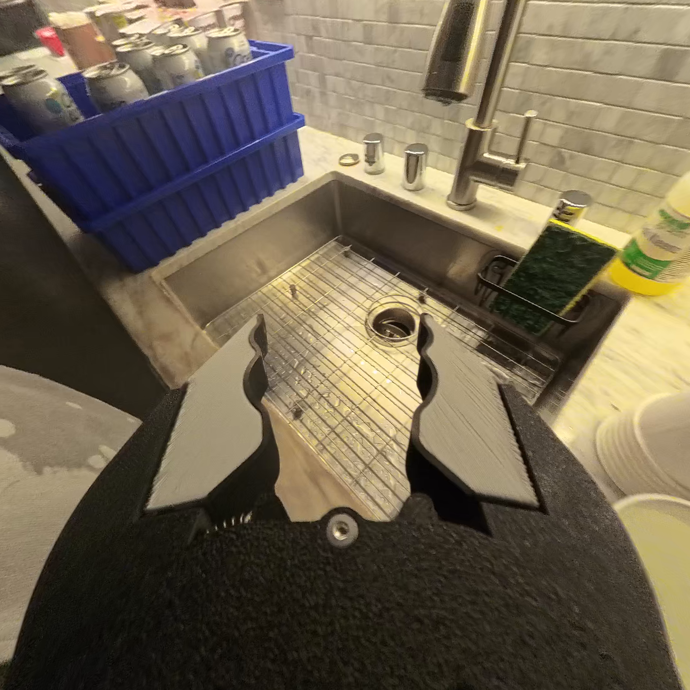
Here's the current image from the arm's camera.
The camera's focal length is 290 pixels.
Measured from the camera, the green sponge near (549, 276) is 0.41 m away.
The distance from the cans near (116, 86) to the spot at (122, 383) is 0.70 m.
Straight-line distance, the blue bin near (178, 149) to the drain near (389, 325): 0.46 m.
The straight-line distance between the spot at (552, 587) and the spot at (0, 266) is 2.98 m.
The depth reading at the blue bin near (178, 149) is 0.42 m.
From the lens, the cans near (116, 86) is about 0.36 m away.
